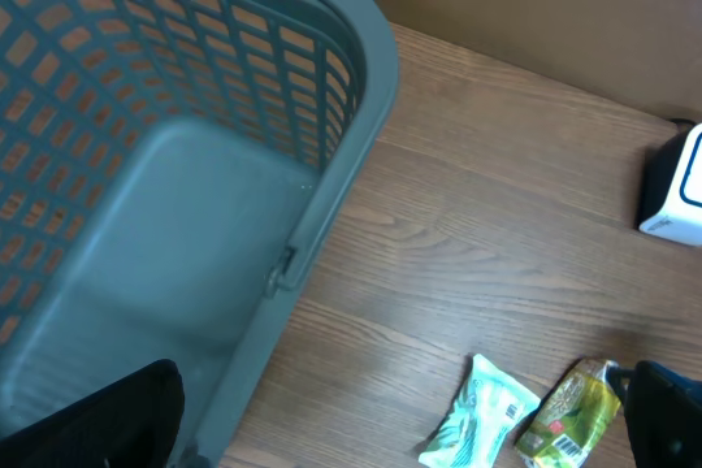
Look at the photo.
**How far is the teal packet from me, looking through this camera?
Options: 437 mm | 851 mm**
437 mm

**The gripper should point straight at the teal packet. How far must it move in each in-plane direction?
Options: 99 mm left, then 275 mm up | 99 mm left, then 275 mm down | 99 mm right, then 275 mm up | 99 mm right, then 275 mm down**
99 mm right, then 275 mm down

